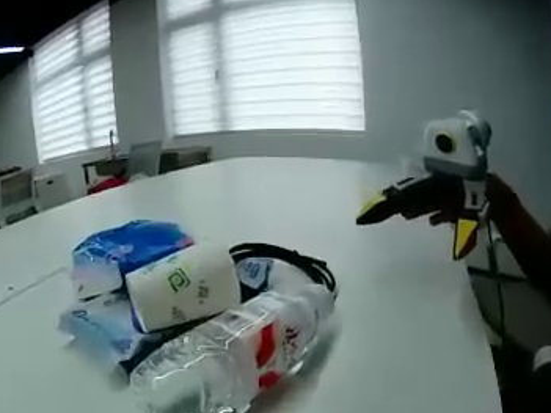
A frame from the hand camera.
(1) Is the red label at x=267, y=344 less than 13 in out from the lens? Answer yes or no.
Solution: Yes.
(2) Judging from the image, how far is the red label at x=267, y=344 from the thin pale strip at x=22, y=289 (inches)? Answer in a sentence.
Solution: From the red label at x=267, y=344 to the thin pale strip at x=22, y=289 it is 15.6 in.
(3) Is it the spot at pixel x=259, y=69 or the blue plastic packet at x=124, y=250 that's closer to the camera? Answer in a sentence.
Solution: Between the spot at pixel x=259, y=69 and the blue plastic packet at x=124, y=250, the one more in the foreground is the blue plastic packet at x=124, y=250.
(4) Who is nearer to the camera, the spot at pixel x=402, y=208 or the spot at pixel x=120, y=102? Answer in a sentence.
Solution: Between the spot at pixel x=402, y=208 and the spot at pixel x=120, y=102, the one closer to the camera is the spot at pixel x=402, y=208.
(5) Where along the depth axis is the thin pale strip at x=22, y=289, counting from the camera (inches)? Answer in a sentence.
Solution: Relative to the camera, the thin pale strip at x=22, y=289 sits at a depth of 14.5 in.
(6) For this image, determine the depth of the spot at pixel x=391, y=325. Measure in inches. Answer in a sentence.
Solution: Judging by eye, the spot at pixel x=391, y=325 is 11.5 in from the camera.
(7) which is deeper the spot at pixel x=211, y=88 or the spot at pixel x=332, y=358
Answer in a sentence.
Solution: Ranking the spot at pixel x=211, y=88 and the spot at pixel x=332, y=358 by depth, the farther comes out as the spot at pixel x=211, y=88.
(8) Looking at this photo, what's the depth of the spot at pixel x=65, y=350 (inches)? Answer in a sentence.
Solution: From where the picture was taken, the spot at pixel x=65, y=350 is about 9.6 in away.
